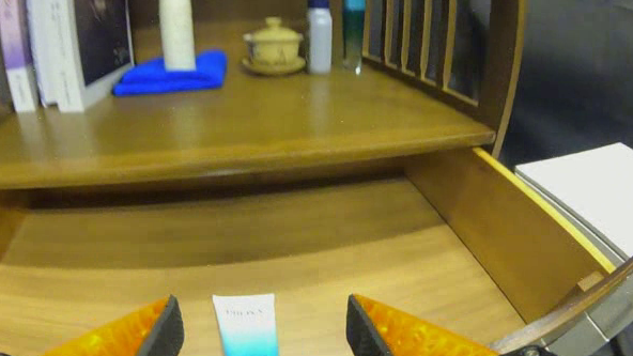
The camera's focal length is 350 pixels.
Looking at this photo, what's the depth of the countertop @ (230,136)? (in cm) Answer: The camera is 28.1cm from the countertop @ (230,136).
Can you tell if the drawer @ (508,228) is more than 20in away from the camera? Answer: no
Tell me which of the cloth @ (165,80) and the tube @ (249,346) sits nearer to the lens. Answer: Closer: the tube
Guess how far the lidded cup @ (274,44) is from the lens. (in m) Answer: Somewhere near 0.421m.
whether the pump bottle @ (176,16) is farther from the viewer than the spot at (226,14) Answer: no
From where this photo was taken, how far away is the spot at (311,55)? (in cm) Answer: About 45.5cm from the camera.
